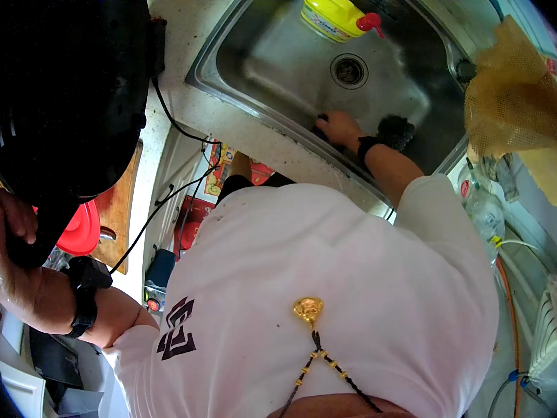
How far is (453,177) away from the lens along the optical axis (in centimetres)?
42.5

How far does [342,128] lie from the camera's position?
441 mm

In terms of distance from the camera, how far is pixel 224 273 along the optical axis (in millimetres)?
179

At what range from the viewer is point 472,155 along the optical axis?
370mm

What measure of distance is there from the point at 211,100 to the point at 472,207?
69.7cm

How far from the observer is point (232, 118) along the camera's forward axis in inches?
15.45

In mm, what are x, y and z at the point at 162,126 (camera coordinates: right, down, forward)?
(-254, -184, 396)

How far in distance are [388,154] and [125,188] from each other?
2.010ft

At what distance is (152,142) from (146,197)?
0.158 metres

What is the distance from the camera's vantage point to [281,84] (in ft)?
1.694

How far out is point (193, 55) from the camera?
31.6cm

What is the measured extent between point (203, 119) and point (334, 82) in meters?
0.378

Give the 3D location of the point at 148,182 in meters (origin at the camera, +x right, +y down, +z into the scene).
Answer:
(-0.331, -0.072, 0.470)

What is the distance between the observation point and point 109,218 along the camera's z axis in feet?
1.663

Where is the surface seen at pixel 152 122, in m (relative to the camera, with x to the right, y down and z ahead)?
(-0.280, -0.195, 0.388)

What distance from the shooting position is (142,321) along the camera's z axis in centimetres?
23.9
